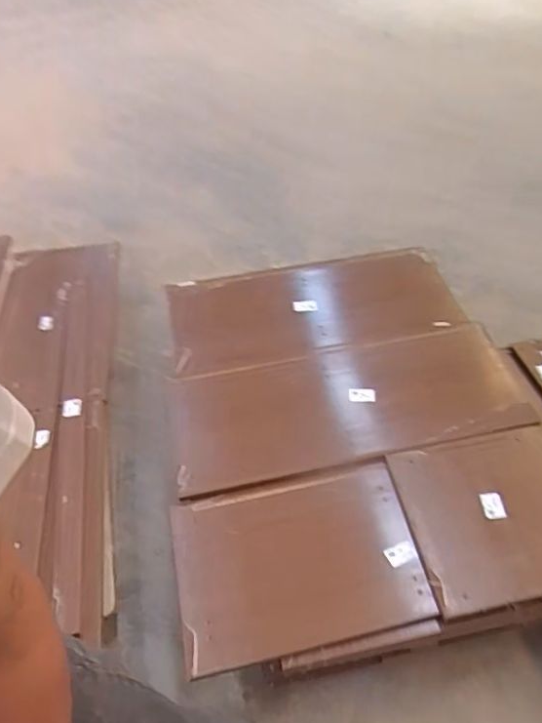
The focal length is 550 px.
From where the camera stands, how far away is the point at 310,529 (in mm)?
1097

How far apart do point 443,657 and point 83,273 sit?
1.630 metres

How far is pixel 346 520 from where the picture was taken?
1110mm

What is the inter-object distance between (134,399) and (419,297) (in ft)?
2.988

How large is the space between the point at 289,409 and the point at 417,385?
0.331m

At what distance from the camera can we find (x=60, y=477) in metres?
1.407

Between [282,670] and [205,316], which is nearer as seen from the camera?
[282,670]

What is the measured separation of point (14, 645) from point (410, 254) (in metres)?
1.500

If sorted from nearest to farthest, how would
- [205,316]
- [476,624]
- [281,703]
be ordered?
[476,624] < [281,703] < [205,316]

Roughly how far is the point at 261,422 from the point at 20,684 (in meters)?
1.009

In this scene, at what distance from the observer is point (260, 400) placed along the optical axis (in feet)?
4.561

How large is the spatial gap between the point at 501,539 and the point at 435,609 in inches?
8.33

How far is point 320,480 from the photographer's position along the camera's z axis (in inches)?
47.22

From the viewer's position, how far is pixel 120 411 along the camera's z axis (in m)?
1.783

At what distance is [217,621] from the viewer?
96.5cm

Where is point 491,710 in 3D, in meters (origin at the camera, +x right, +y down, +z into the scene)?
(0.468, 0.741, 0.979)

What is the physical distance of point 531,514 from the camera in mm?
1038

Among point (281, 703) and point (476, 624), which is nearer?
point (476, 624)

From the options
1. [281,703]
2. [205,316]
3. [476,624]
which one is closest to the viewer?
[476,624]

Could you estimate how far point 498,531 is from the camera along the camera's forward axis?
1.035 m

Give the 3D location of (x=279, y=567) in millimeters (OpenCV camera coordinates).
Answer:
(13, 413, 1038)

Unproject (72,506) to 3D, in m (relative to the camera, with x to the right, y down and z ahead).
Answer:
(-0.471, 0.360, 1.341)

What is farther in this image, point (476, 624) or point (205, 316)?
point (205, 316)
